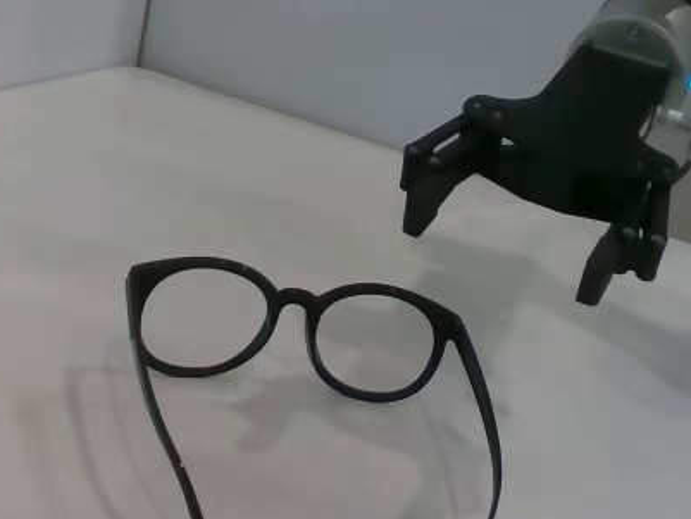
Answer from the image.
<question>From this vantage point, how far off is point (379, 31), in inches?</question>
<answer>34.8 in</answer>
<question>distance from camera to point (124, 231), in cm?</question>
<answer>59.1 cm</answer>
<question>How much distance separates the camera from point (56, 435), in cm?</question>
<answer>39.5 cm</answer>
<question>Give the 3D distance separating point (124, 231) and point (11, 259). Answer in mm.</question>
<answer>80 mm</answer>
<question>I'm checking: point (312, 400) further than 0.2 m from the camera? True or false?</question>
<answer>True</answer>
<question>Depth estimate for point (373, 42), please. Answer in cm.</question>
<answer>88.8 cm</answer>
